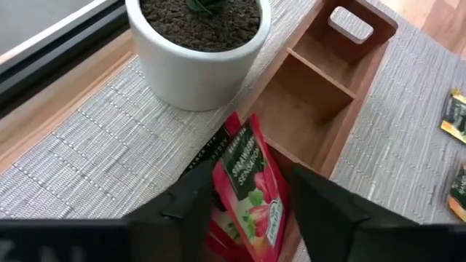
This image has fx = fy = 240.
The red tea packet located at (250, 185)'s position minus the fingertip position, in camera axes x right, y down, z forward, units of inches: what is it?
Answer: -0.1, 0.4, 0.7
